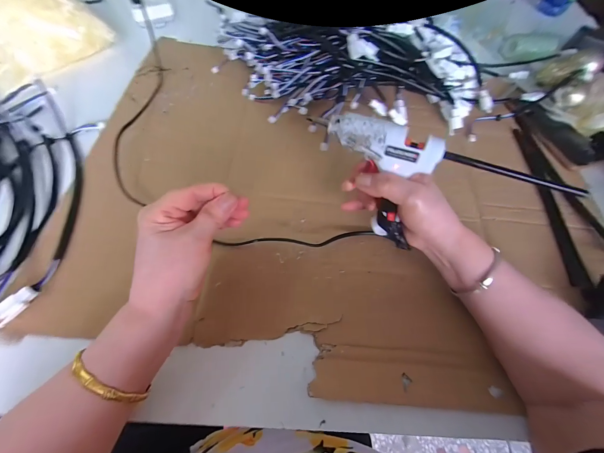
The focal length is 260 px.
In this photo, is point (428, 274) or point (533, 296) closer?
point (533, 296)

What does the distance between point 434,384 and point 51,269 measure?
0.41 meters

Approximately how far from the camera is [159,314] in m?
0.20

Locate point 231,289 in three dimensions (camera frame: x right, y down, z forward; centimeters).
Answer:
(-7.8, 6.9, 29.0)

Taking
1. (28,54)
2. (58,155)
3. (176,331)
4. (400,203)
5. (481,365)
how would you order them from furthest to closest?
(28,54) → (58,155) → (481,365) → (400,203) → (176,331)

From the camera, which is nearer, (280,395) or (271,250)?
(280,395)

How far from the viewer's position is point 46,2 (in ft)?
1.34

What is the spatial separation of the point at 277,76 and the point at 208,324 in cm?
38.6

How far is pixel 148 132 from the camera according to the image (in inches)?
15.06

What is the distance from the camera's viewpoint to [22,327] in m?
0.26

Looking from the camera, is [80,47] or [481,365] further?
[80,47]

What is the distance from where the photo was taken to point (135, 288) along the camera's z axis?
0.661ft

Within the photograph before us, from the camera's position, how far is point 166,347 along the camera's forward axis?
216mm

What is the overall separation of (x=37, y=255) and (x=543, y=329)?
1.640ft

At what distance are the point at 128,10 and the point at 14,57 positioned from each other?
0.22m

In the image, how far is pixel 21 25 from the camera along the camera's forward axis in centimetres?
39.8

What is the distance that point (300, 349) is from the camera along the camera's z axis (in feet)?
0.89

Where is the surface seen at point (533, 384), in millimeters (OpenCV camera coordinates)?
(210, 144, 240)

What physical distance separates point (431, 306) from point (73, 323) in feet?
1.27

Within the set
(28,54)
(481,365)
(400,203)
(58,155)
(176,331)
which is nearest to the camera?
(176,331)

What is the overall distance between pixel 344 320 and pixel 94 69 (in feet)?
1.88

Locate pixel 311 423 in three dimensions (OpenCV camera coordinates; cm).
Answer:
(0.9, 18.2, 24.3)

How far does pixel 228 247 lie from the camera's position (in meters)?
0.30
